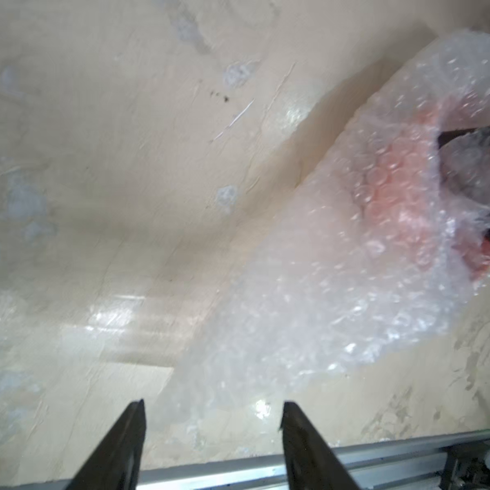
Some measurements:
Along the gripper's forward direction, how far do the fingertips have left to the bowl at pixel column 389, row 181?
8.6 cm
How far to the side of the end effector does the bowl at pixel column 389, row 181 lie?
right 9.5 cm
